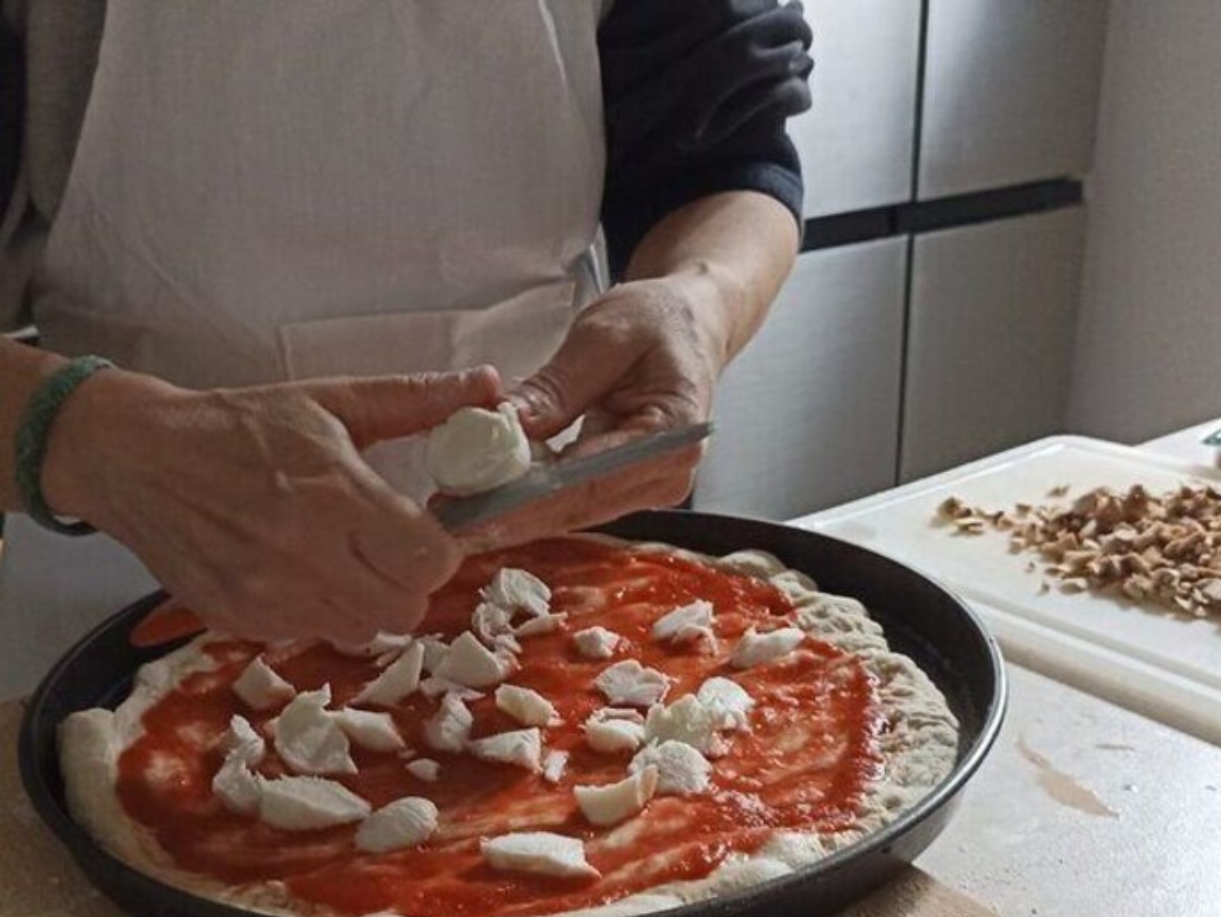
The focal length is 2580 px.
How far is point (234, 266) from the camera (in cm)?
106.4
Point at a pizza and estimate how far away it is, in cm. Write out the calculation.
Location: (522, 748)
Edges: (66, 791), (942, 698)
Apparent span = sqrt((942 - 66)**2 + (791 - 698)**2) = 881 px
Physical span ~ 31.0 cm
Depth = focal length * physical span / apparent span = 2580 * 31.0 / 881 = 90.8 cm
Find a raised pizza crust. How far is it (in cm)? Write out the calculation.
Location: (778, 857)
Edges: (73, 807), (956, 729)
Apparent span = sqrt((956 - 73)**2 + (807 - 729)**2) = 886 px
Physical span ~ 30.7 cm
Depth = focal length * physical span / apparent span = 2580 * 30.7 / 886 = 89.4 cm
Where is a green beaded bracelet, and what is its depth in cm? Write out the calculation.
Location: (40, 437)
Edges: (34, 519), (64, 364)
Apparent span = sqrt((64 - 34)**2 + (519 - 364)**2) = 158 px
Physical span ~ 5.4 cm
Depth = focal length * physical span / apparent span = 2580 * 5.4 / 158 = 88.2 cm
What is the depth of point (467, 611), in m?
1.022
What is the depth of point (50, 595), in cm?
107.6
